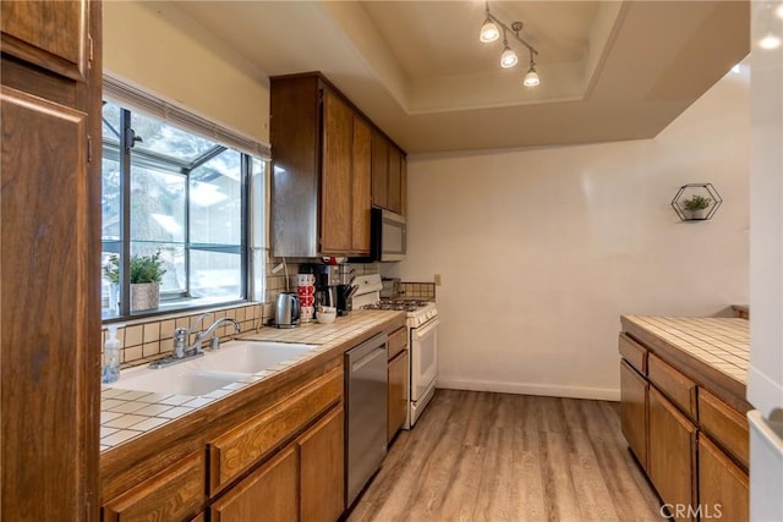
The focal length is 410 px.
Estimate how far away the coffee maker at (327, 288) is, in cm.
275.6
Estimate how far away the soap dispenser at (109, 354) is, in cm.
134.4
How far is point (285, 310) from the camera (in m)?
2.264
